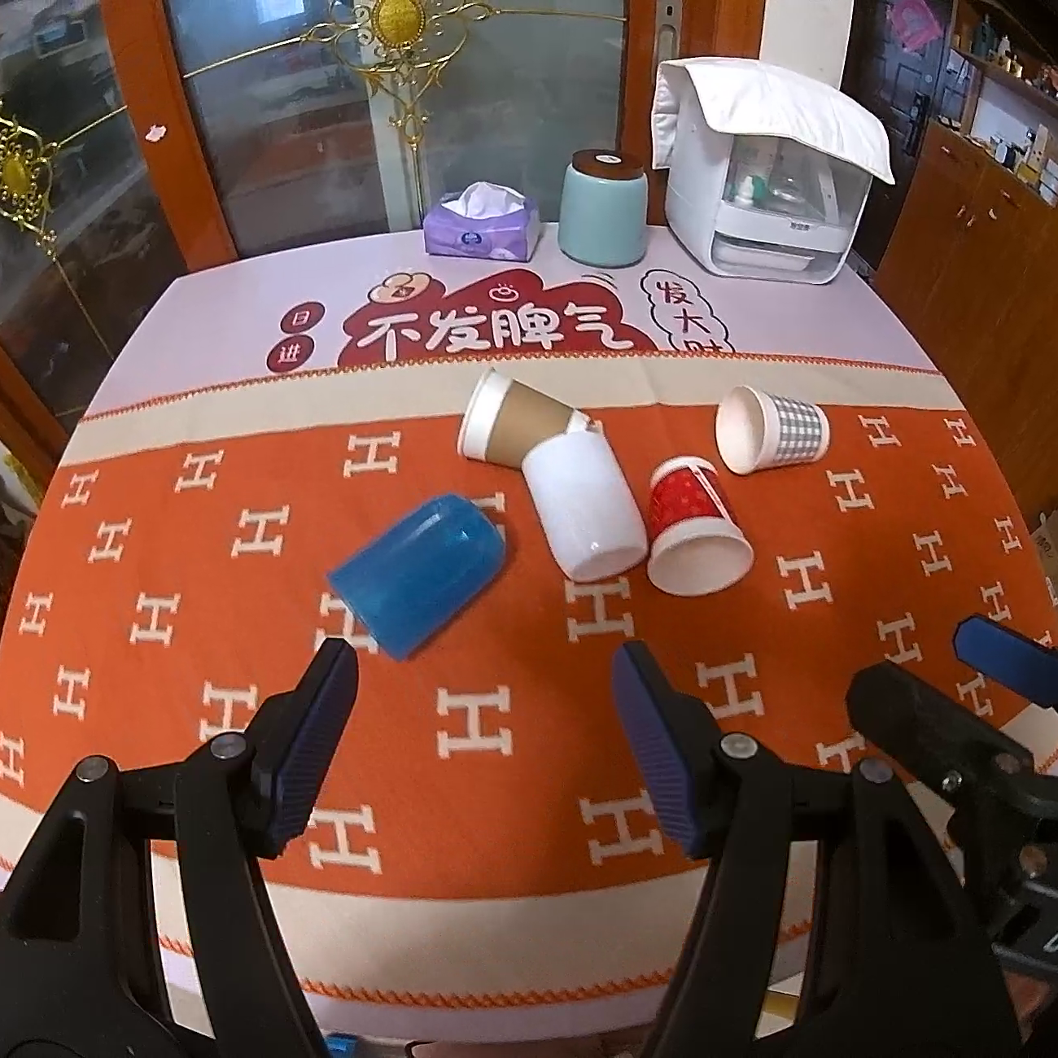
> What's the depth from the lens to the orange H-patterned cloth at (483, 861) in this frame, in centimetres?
25.3 centimetres
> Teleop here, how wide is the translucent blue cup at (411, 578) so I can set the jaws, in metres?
0.068 metres
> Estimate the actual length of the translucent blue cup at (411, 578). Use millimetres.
104 millimetres
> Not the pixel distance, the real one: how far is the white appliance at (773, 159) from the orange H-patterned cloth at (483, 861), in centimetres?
76.6 centimetres
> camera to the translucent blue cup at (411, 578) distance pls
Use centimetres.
30.3 centimetres
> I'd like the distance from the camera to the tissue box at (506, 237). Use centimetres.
55.5 centimetres
